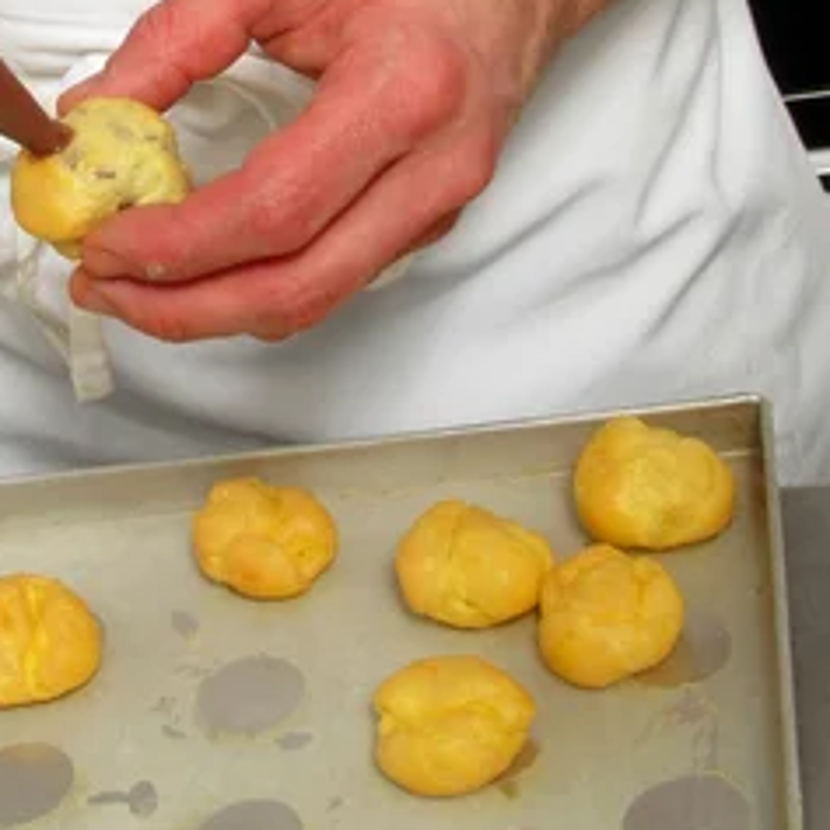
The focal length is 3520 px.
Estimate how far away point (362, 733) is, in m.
0.94
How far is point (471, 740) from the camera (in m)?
0.91
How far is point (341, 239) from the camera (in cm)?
96.9
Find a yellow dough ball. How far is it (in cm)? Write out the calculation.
Location: (96, 173)
Opposite edges: (15, 215), (173, 131)
Span in the image = sqrt((173 - 15)**2 + (215 - 131)**2) = 179 px
Real span ~ 5.0 cm
Depth = focal length * real span / span in the image = 3520 * 5.0 / 179 = 98.3 cm
